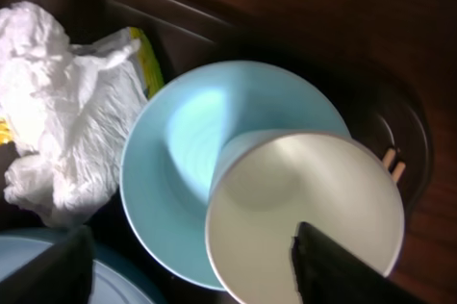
If this photo were cropped to just its right half, would most of the brown serving tray located at 99,3 survive the crop? Answer in JSON.

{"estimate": "no"}

The white tissue paper located at 71,99 lands on which side, right or left, if the image is flipped side-to-side? Answer in JSON.

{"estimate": "right"}

